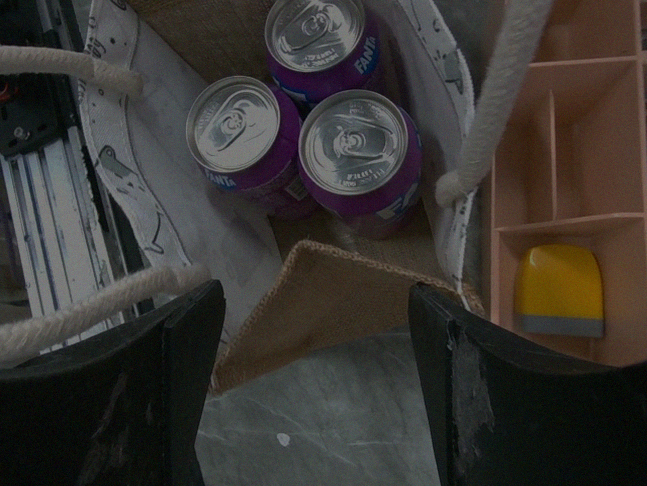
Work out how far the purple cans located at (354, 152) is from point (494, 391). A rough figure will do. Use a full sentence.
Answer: As the crow flies, the purple cans located at (354, 152) to point (494, 391) is 14 centimetres.
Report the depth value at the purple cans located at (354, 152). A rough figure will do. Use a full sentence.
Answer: From where the picture was taken, the purple cans located at (354, 152) is about 19 centimetres away.
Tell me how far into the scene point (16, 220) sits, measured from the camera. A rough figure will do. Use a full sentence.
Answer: The camera sees point (16, 220) at a depth of 37 centimetres.
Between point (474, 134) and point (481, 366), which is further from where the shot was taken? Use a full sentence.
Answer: Given point (481, 366) and point (474, 134), the farther one from the lens is point (474, 134).
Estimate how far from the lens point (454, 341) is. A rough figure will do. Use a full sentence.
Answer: Along the camera's viewing axis, point (454, 341) is 10 centimetres out.
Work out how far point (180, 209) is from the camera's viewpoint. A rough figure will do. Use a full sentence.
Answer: Relative to the camera, point (180, 209) sits at a depth of 21 centimetres.
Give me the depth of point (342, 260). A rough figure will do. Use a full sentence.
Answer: From the viewpoint of this photo, point (342, 260) is 16 centimetres away.
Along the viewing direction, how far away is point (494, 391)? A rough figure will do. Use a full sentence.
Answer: Along the camera's viewing axis, point (494, 391) is 8 centimetres out.
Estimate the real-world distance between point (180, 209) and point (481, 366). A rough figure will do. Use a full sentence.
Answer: The real-world distance between point (180, 209) and point (481, 366) is approximately 18 centimetres.
